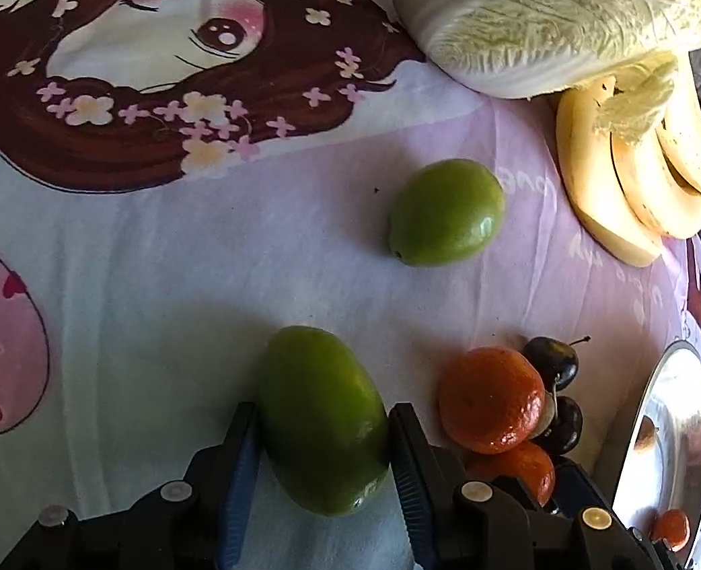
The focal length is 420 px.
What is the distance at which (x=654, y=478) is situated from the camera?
0.236 m

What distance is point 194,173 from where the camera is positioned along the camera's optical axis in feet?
0.421

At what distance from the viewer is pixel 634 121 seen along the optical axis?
14.5cm

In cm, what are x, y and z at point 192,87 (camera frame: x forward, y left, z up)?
(13.5, 5.8, 7.6)

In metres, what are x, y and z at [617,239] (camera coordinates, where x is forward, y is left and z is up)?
(0.231, -0.178, 0.032)

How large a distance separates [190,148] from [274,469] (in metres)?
0.109

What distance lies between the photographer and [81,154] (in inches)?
4.39

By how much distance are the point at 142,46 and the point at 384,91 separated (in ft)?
0.353

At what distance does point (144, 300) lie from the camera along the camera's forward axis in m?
0.113

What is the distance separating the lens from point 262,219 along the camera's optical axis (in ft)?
0.446

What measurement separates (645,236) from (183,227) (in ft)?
0.932

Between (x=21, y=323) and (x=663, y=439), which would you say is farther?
(x=663, y=439)

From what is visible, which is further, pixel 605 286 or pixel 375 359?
pixel 605 286

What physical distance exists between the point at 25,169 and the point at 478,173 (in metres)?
0.163

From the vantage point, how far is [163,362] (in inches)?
4.38

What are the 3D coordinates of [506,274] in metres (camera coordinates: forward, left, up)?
(0.183, -0.073, 0.005)

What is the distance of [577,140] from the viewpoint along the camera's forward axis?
0.651ft

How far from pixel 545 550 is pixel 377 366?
0.292 feet

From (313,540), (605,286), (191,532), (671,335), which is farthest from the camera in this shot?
(671,335)

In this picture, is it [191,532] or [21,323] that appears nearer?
[191,532]

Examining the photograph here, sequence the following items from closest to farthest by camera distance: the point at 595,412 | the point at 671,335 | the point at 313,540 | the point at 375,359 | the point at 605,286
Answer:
the point at 313,540, the point at 375,359, the point at 595,412, the point at 605,286, the point at 671,335

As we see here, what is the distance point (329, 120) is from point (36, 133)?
0.372 ft

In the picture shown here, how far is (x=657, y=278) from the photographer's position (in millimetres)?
283
